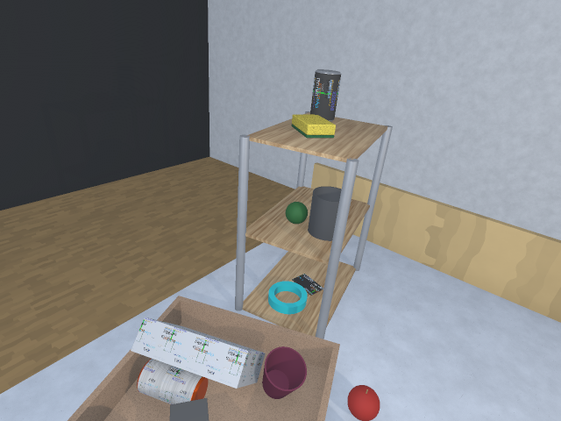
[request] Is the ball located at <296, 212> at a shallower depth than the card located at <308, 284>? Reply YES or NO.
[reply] YES.
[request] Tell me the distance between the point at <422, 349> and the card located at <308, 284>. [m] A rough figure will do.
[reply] 0.34 metres.
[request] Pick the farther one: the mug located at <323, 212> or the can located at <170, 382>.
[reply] The mug.
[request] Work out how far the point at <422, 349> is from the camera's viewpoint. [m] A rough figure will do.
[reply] 0.84 metres.
